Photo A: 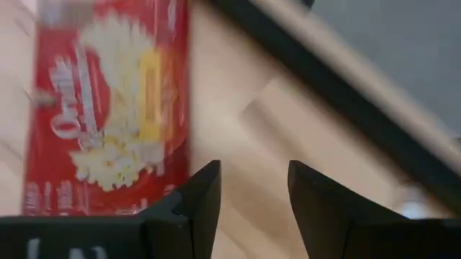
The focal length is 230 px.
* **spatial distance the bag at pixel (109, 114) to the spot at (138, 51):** 4.8cm
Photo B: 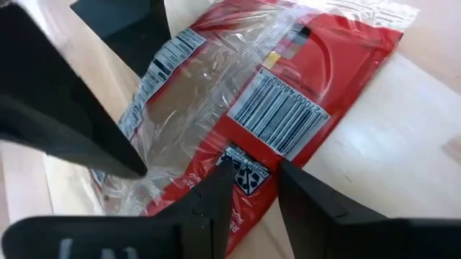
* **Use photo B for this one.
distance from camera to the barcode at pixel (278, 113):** 10.2cm
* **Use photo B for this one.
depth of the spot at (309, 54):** 10.5cm
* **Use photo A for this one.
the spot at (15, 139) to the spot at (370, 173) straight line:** 25.5cm
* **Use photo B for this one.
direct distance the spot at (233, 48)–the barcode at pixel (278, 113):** 4.0cm
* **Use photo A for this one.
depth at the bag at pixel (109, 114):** 15.4cm
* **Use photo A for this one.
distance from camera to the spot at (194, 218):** 6.3cm
